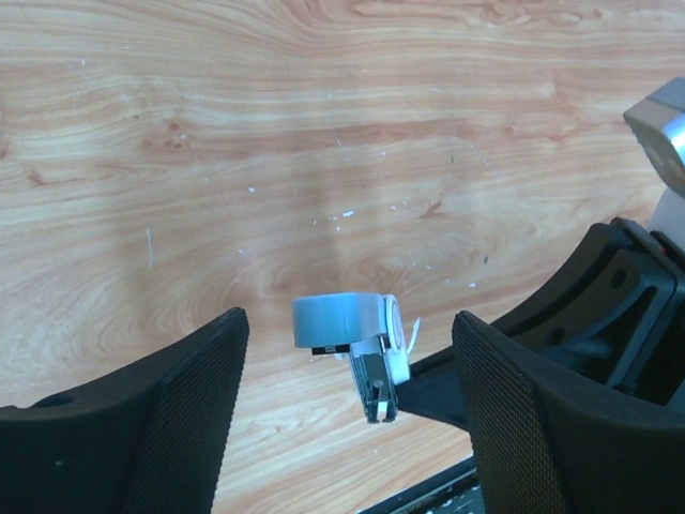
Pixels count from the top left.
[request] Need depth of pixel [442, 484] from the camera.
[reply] 36.3cm
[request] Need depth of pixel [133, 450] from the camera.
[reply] 7.5cm
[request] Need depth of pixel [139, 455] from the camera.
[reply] 7.7cm
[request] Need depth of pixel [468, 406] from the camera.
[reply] 13.2cm
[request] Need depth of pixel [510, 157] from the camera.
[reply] 39.9cm
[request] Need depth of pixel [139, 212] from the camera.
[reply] 26.9cm
